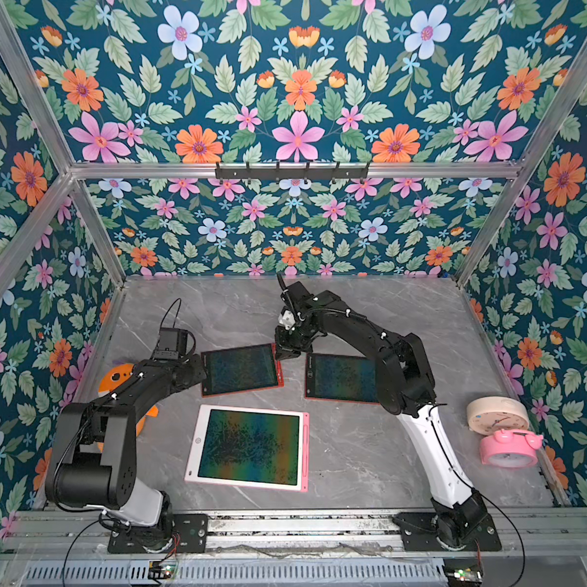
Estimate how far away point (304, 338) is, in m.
0.884
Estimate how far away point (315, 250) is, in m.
1.179
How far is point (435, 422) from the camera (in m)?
0.650
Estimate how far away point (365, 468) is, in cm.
84.1
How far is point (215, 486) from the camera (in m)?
0.821
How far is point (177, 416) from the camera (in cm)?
92.5
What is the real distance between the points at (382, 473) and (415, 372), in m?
0.322
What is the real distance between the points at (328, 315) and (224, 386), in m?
0.393
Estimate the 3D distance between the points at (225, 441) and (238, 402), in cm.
10.5
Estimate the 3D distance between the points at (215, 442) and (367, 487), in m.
0.370
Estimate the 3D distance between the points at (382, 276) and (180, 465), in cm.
88.3
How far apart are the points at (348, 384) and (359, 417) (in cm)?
9.1
